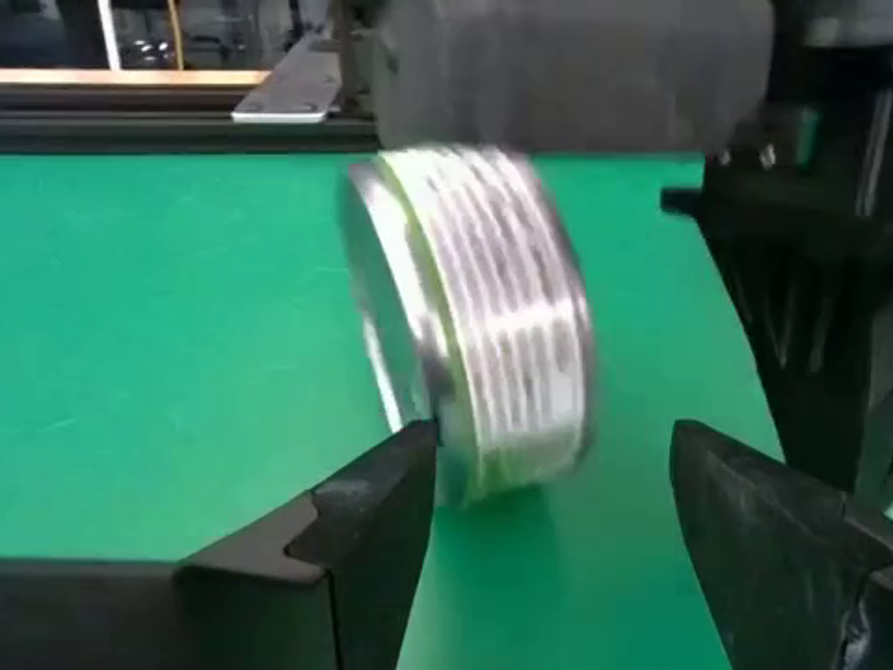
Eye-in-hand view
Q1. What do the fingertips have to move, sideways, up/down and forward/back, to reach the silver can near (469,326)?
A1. 0.016 metres left; 0.019 metres up; 0.010 metres forward

